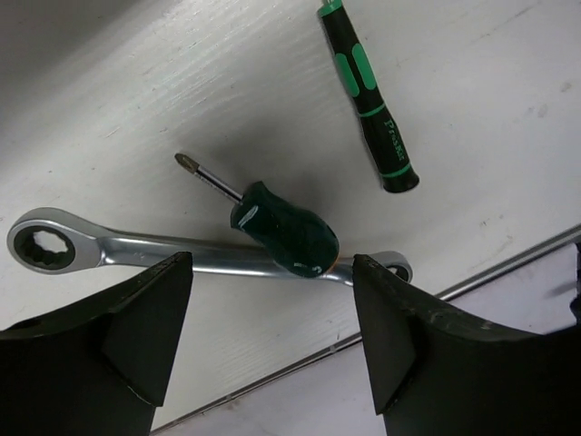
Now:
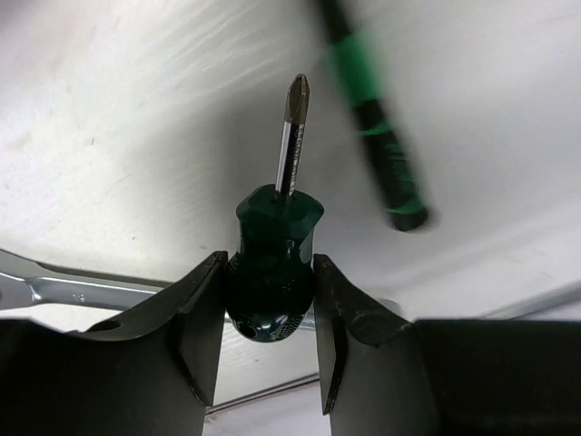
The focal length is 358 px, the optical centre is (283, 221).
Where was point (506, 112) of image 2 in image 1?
[466, 100]
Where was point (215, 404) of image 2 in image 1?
[237, 389]
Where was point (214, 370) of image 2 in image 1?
on the gripper
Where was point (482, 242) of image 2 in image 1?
[460, 210]
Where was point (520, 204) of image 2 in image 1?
[485, 175]
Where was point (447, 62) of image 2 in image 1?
[422, 64]
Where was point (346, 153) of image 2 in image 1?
[354, 134]
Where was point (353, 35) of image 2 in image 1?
[360, 44]
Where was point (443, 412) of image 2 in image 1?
on the gripper
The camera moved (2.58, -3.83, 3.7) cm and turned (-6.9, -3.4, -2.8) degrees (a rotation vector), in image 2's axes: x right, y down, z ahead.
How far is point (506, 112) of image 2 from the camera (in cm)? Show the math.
Same point in image 1: (466, 100)
Lens distortion: small
Without the rotation = (466, 100) rotated by (6.9, 3.4, 2.8) degrees = (511, 55)
Shift in y = 55 - 112 = -57 px
Pixels from centre = 55 - 221 = -166 px
Depth = (focal length × move down - pixels from centre × move ahead) / shift = (358 × (-3.83) - (-166) × 3.7) / (-57) = (-1371.14 - (-614.2)) / (-57) = -756.94 / (-57) = 13.3 cm
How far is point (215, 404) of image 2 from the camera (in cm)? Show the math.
Same point in image 1: (237, 389)
Lens distortion: small
Without the rotation = (237, 389) rotated by (6.9, 3.4, 2.8) degrees = (253, 336)
Shift in y = 336 - 404 = -68 px
Pixels from centre = 336 - 221 = 115 px
Depth = (focal length × move down - pixels from centre × move ahead) / shift = (358 × (-3.83) - 115 × 3.7) / (-68) = (-1371.14 - 425.5) / (-68) = -1796.64 / (-68) = 26.4 cm
